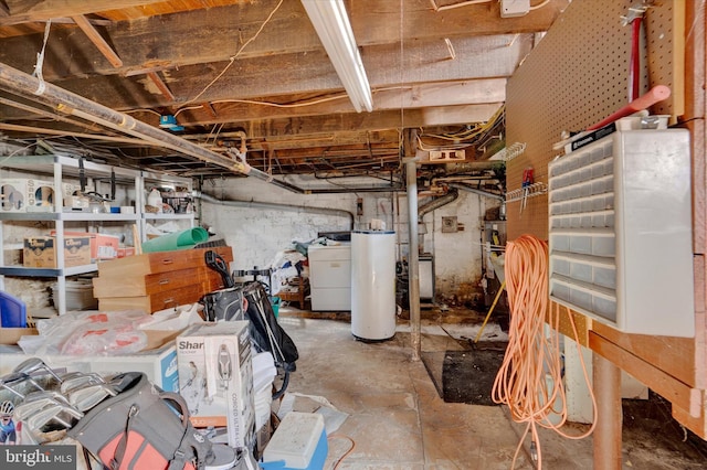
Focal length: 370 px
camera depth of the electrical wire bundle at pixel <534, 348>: 143cm.
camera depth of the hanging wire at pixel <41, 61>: 138cm.
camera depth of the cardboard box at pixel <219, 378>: 171cm.
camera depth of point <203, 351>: 172cm.
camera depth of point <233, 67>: 199cm.
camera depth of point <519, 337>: 140cm.
